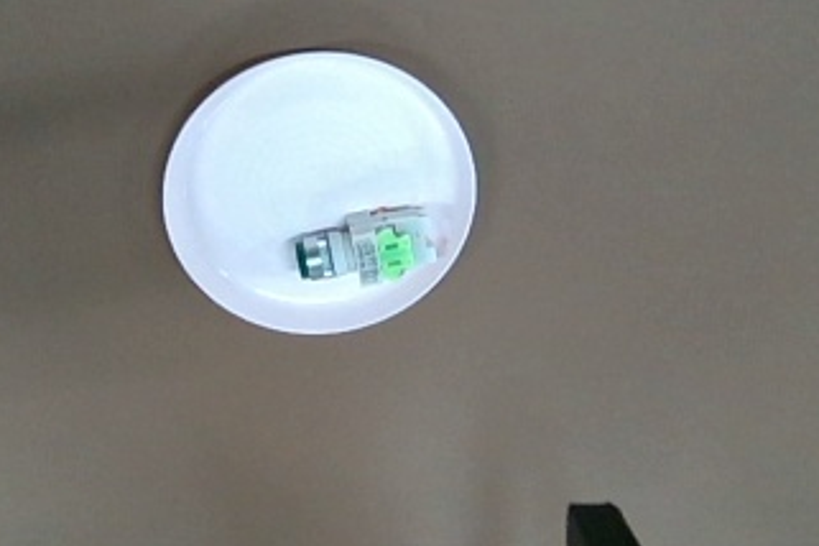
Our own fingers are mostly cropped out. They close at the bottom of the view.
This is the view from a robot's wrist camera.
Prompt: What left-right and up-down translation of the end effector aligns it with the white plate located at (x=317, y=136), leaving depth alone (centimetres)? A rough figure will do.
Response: right by 0 and up by 3

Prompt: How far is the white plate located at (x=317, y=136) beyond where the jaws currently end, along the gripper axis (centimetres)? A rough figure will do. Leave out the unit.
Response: 42

